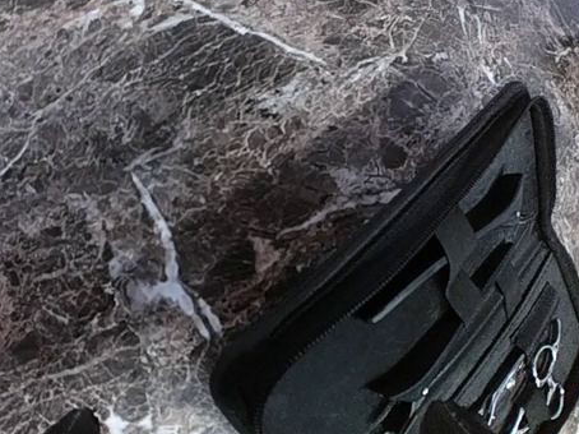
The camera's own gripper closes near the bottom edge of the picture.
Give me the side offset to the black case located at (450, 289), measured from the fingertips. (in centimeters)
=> Just about 8.3 centimeters to the right.
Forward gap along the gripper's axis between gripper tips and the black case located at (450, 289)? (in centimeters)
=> Around 8.3 centimeters forward.
